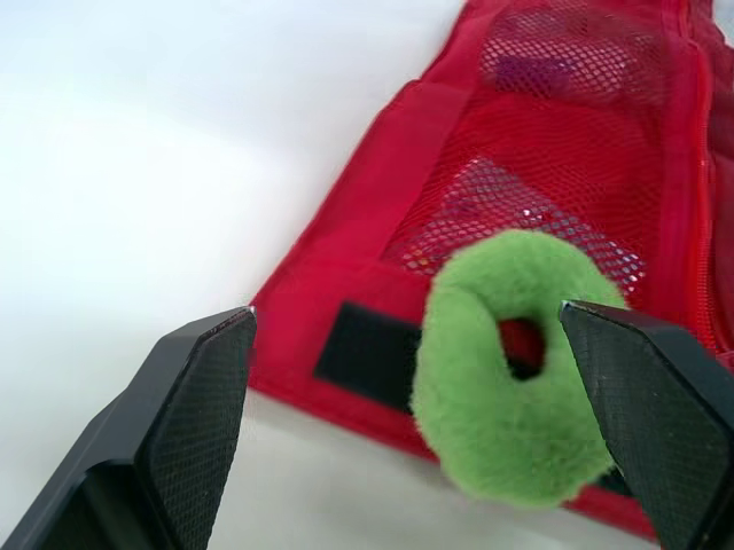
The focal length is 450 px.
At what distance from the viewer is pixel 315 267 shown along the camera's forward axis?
0.493 ft

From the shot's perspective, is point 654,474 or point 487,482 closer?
point 654,474

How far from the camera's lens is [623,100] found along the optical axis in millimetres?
203

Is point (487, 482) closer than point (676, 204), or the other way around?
point (487, 482)

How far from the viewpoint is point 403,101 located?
0.678ft

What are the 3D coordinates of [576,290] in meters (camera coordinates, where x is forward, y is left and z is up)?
(0.121, -0.056, -0.003)

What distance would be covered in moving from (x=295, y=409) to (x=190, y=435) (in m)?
0.06

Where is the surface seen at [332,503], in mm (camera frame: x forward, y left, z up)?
(110, 9, -55)

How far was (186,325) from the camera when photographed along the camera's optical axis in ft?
0.28

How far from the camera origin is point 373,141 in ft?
0.62

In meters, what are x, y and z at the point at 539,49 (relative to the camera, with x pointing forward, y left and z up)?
(0.215, -0.082, 0.111)

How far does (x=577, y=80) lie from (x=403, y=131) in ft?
0.29

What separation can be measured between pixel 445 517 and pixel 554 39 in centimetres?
21.8

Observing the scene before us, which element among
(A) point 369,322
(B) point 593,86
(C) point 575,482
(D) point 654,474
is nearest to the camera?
(D) point 654,474

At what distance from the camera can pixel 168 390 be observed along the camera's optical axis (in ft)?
0.21

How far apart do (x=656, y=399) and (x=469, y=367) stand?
0.04 m

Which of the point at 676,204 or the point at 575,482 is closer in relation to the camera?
the point at 575,482

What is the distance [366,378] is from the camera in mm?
128

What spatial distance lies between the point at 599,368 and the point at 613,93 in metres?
0.17

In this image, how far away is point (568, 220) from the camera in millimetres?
162

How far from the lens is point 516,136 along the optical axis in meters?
0.19

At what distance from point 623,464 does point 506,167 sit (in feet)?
0.41

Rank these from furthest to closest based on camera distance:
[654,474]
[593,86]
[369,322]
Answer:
[593,86] > [369,322] > [654,474]
